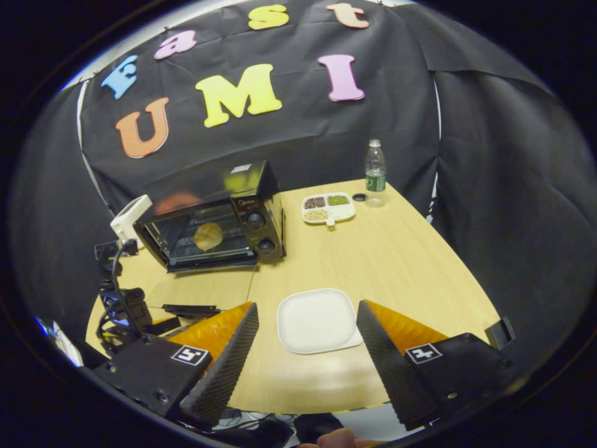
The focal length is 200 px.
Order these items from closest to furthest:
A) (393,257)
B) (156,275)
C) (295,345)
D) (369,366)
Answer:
(369,366)
(295,345)
(393,257)
(156,275)

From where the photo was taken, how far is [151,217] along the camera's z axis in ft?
1.257

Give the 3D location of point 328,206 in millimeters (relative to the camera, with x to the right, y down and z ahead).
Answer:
(89, -59, 597)

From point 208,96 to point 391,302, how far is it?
1.084 meters

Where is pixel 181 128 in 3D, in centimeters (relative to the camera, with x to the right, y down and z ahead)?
(-55.3, -51.2, 72.1)

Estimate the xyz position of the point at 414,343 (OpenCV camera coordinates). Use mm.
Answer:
(60, 70, 73)

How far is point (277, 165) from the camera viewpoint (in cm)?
89.2

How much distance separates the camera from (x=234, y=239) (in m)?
0.493

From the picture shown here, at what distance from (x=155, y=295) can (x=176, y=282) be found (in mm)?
89

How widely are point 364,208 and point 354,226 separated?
10.1cm

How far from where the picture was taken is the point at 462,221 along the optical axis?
70.3 centimetres

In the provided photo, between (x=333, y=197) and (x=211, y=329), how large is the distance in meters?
0.590

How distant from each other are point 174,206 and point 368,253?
46.2 cm

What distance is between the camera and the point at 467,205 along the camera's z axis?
64.9 centimetres

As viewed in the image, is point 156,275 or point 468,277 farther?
point 156,275

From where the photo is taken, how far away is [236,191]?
14.81 inches

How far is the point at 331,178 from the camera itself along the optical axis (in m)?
0.926

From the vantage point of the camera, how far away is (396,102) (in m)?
0.686

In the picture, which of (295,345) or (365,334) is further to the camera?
(295,345)

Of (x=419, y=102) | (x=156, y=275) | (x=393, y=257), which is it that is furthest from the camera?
(x=419, y=102)

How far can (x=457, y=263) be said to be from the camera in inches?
13.41

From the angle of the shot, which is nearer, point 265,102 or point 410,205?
point 410,205

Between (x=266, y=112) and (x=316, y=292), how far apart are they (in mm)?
844
